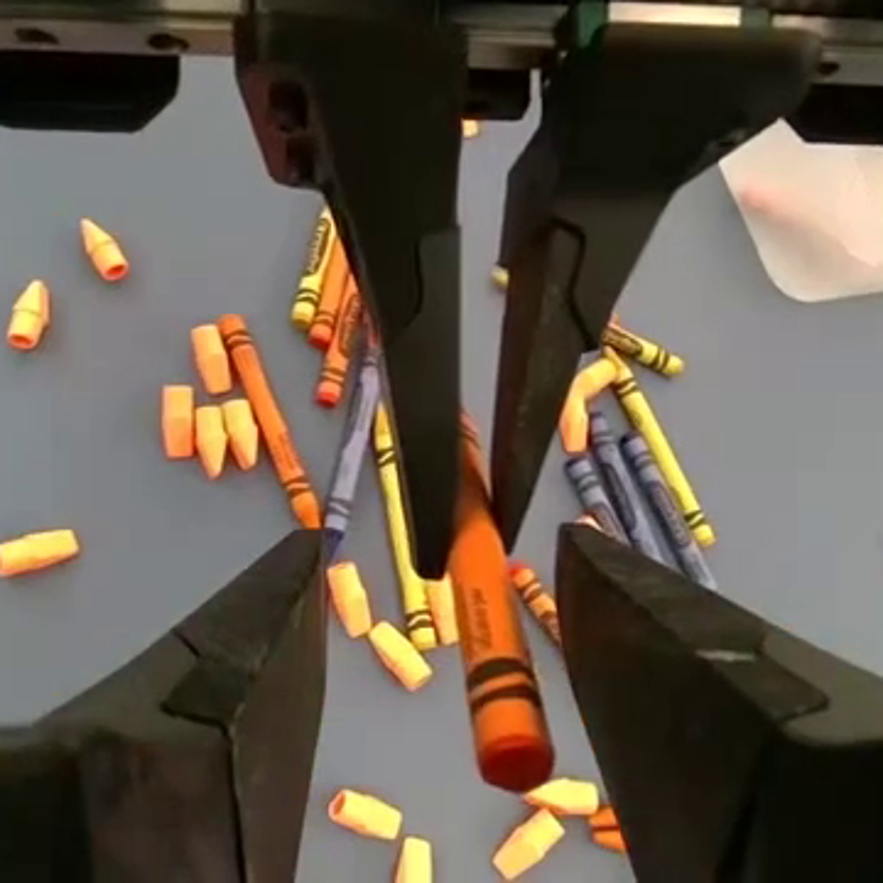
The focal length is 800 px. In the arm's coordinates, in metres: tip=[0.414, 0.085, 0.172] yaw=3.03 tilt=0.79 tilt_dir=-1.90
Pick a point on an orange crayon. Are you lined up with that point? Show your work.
Orange crayon: pixel (516, 756)
Spot straight below the gripper: (439, 572)
Gap right in the picture ≈ 0.003 m
Gap up in the picture ≈ -0.024 m
Picture right, in the arm's axes = (cos(yaw), sin(yaw)) = (cos(3.03), sin(3.03)) = (-0.994, 0.111)
Picture up, in the arm's axes = (-sin(yaw), cos(yaw)) = (-0.111, -0.994)
Move = gap right × picture right + gap up × picture up = 0.003 × (-0.994, 0.111) + (-0.024) × (-0.111, -0.994) = (0.000, 0.024) m
Goal = tip + move = (0.414, 0.085) + (0.000, 0.024) = (0.414, 0.109) m
Distance to move = √(0.000² + 0.024²) = 0.024 m
Lined up (within 0.02 m)? 0.024 ≥ 0.02, so no
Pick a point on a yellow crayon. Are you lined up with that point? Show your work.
Yellow crayon: pixel (428, 626)
Spot straight below the gripper: (439, 572)
Gap right in the picture ≈ 0.051 m
Gap up in the picture ≈ 0.024 m (measured parallel to the ground, though from here the point appears below the landing spot)
Picture right, in the arm's axes = (cos(yaw), sin(yaw)) = (cos(3.03), sin(3.03)) = (-0.994, 0.111)
Picture up, in the arm's axes = (-sin(yaw), cos(yaw)) = (-0.111, -0.994)
Move = gap right × picture right + gap up × picture up = 0.051 × (-0.994, 0.111) + 0.024 × (-0.111, -0.994) = (-0.053, -0.018) m
Goal = tip + move = (0.414, 0.085) + (-0.053, -0.018) = (0.361, 0.067) m
Distance to move = √((-0.053)² + (-0.018)²) = 0.056 m
Lined up (within 0.02 m)? 0.056 ≥ 0.02, so no
